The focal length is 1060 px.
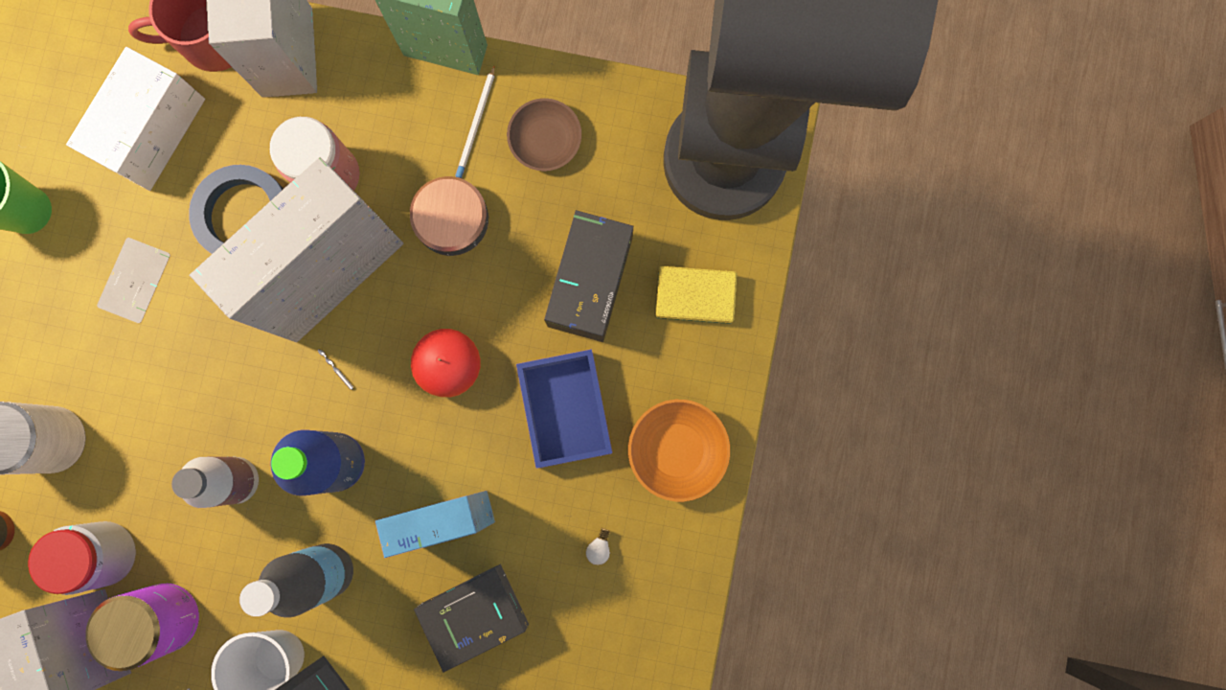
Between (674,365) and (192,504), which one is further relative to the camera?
(674,365)

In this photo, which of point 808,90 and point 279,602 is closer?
point 808,90

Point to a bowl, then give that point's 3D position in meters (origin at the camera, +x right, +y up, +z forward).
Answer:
[544,134], at (-0.079, 0.241, 1.220)

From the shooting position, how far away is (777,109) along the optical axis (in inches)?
29.82

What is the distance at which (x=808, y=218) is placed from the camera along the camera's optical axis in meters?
2.153

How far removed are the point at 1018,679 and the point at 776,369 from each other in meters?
0.758

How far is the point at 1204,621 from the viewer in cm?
207.1

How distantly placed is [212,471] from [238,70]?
16.87 inches

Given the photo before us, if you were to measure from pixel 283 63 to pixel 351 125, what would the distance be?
0.375 ft

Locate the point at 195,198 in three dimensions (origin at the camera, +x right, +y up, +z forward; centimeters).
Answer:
(-46.7, 16.4, 119.1)

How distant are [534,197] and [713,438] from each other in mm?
340

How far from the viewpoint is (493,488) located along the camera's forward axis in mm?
1182

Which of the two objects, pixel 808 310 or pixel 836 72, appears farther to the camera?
pixel 808 310

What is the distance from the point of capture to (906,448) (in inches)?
82.87

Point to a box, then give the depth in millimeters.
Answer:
(298, 256), 995 millimeters

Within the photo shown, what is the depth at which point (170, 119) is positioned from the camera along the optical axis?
3.869 ft

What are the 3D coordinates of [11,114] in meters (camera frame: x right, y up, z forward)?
(-0.694, 0.266, 1.226)

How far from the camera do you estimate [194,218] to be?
1.189 meters

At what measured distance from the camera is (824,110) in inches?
85.67
